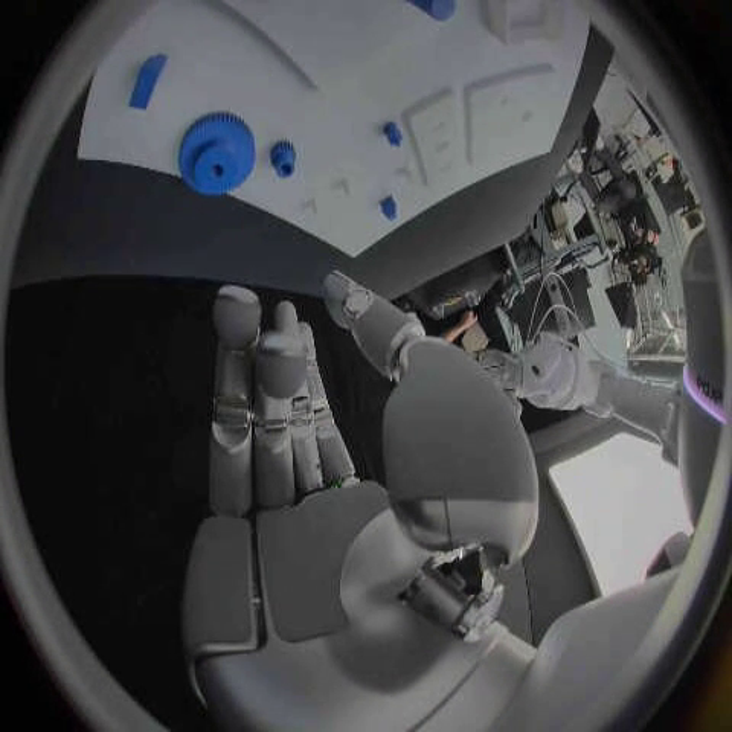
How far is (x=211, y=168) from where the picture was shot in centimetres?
10.1

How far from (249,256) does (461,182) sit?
32.7cm

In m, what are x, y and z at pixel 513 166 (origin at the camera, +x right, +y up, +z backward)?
(0.246, 0.255, -0.217)

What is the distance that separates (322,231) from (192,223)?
0.171 meters

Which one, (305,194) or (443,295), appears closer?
(305,194)

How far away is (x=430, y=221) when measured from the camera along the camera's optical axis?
346 millimetres

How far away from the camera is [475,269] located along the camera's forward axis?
1.226 meters

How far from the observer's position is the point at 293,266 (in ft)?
1.098

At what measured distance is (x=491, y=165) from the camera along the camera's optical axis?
21.2 cm

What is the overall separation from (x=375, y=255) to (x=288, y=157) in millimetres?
302

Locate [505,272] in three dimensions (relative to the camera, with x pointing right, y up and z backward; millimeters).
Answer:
(1023, 523, -1187)

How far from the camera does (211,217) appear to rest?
165 millimetres

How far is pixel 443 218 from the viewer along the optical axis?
1.133ft

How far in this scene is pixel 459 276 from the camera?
49.86 inches

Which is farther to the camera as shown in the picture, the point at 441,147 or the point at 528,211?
the point at 528,211

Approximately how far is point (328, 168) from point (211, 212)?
0.129m

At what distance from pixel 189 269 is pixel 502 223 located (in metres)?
0.660

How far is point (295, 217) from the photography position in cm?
22.3

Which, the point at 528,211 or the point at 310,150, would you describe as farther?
the point at 528,211

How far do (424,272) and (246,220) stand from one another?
21.61 inches

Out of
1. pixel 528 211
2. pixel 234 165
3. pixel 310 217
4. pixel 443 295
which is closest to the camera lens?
pixel 234 165

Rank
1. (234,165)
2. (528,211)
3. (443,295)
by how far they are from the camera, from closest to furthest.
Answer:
(234,165) < (528,211) < (443,295)

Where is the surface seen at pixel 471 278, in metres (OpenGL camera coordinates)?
(0.763, 0.474, -1.244)
